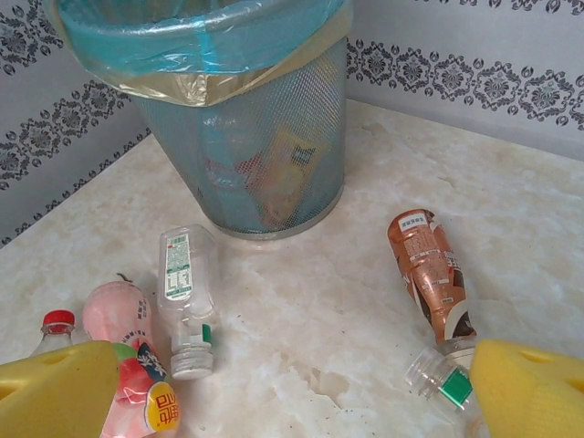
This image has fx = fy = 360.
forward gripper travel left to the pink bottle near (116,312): 218 millimetres
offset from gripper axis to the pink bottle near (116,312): left by 178 millimetres, down by 167 millimetres
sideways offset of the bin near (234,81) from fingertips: left by 45 millimetres
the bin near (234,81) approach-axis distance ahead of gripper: 233 millimetres
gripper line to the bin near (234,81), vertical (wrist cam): up by 50 millimetres
